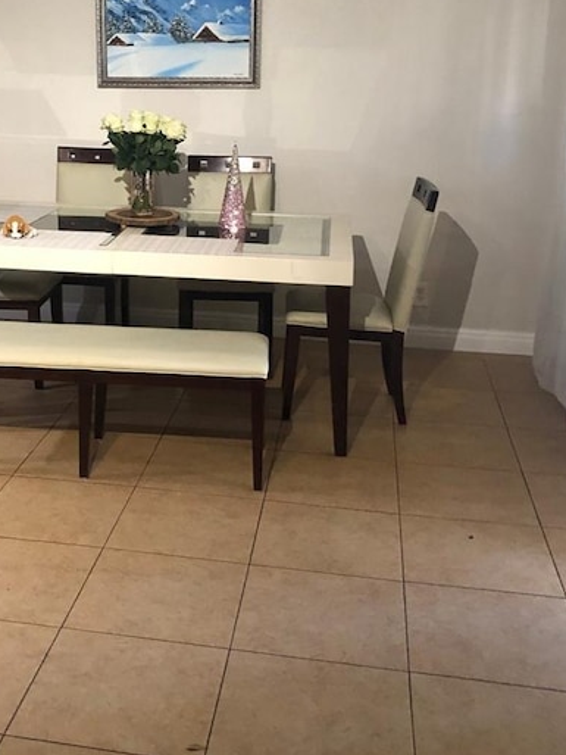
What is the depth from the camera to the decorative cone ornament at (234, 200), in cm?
371.5
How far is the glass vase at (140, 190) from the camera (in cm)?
393.8
